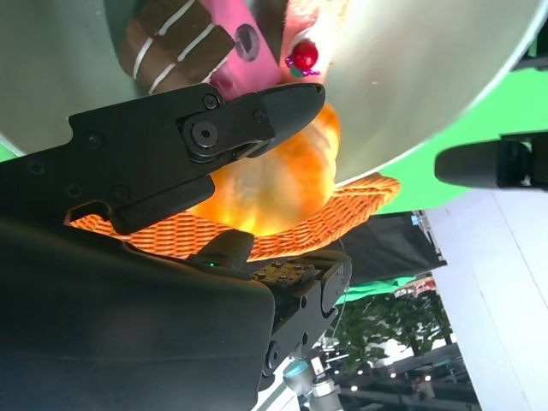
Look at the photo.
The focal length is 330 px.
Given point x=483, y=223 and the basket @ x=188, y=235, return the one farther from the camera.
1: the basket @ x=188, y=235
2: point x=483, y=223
2: point x=483, y=223
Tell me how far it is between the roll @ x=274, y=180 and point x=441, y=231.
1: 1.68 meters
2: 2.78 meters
2: 2.78 meters
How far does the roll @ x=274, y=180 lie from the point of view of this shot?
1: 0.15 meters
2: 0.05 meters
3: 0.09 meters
1: 0.15 meters
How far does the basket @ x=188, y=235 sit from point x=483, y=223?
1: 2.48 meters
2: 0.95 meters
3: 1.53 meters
1: 2.48 meters
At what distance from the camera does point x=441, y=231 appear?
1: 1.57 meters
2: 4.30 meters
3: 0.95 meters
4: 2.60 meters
4: 2.60 meters
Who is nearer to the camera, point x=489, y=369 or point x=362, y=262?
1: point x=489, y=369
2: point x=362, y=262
2: point x=362, y=262
